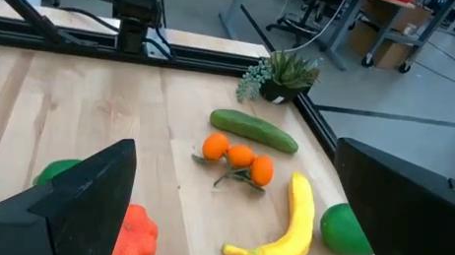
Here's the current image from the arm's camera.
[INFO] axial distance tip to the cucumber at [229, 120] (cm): 40.4
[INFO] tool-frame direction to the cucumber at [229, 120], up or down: down
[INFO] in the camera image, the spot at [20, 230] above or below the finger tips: below
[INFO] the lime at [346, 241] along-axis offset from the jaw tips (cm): 21.4
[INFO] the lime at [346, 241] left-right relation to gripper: right
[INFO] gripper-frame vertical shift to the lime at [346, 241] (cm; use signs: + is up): -25.8
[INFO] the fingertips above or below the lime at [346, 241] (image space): above
